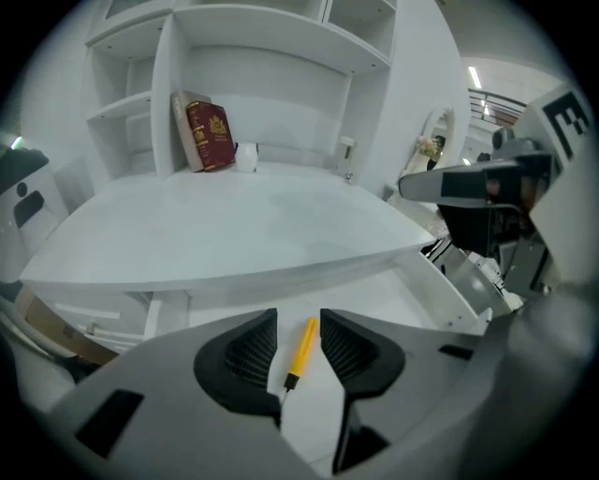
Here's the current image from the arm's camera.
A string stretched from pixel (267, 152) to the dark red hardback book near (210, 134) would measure 275 millimetres.
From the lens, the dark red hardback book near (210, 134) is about 338 millimetres away.
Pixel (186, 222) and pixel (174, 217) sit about 32 millimetres from each other.
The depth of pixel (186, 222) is 176 millimetres.
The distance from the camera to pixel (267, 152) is 570 millimetres.
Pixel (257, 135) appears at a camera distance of 517 millimetres.
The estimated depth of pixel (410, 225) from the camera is 325 millimetres.
